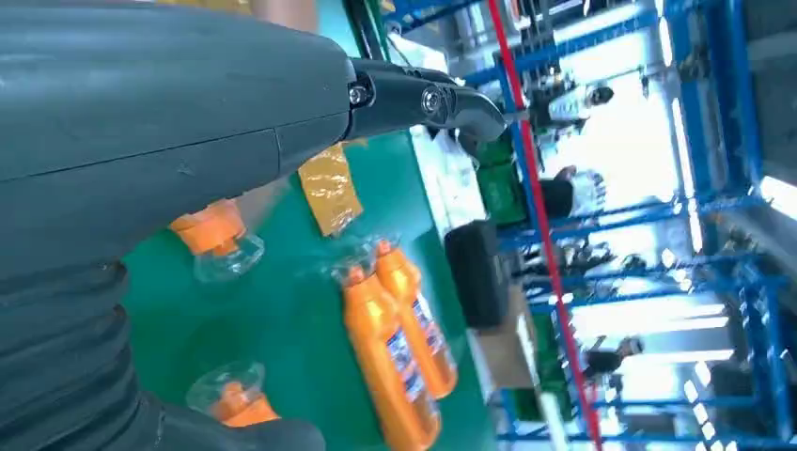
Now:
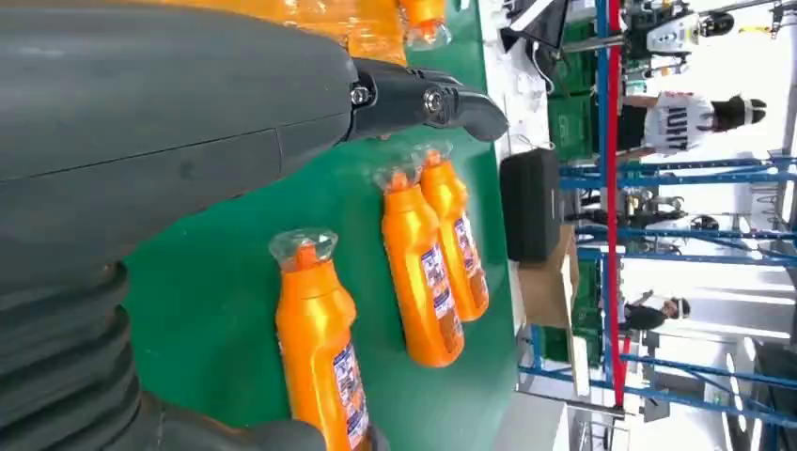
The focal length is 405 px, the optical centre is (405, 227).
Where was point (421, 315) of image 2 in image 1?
[393, 401]
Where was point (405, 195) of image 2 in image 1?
[363, 286]
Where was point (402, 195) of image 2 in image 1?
[361, 287]
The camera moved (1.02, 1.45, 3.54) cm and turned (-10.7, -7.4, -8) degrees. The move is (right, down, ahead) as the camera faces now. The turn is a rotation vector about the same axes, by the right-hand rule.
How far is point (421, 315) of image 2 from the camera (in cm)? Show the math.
In image 1: (393, 401)
Lens distortion: small
With the camera's turn undone = (393, 401) rotated by (10.7, 7.4, 8) degrees = (427, 318)
Parallax in x = 427 - 421 = 6 px, too small to triangulate
Estimated depth ~ 53.2 cm
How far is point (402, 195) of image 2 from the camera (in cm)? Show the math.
In image 1: (361, 287)
Lens distortion: small
With the camera's turn undone = (361, 287) rotated by (10.7, 7.4, 8) degrees = (411, 208)
Parallax in y = 208 - 195 = 13 px
Pixels from centre = 208 - 227 = -19 px
Depth = (focal length * move down - pixels from centre * move ahead) / parallax = (405 * 1.45 - (-19) * 3.54) / 13 = (587.25 - (-67.26)) / 13 = 654.51 / 13 = 50.3 cm
